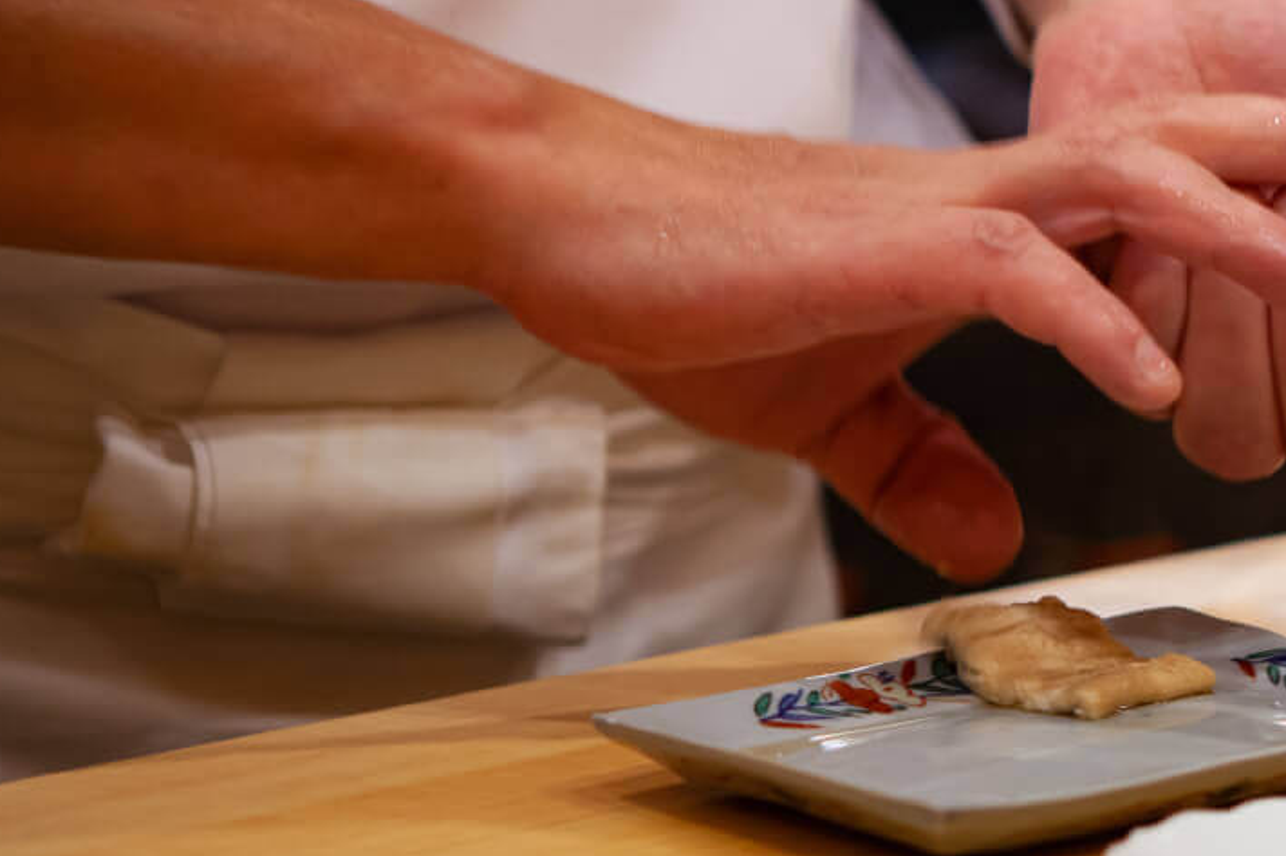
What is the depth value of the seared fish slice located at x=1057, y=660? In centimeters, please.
69.9
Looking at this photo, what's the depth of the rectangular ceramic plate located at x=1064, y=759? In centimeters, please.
65.2
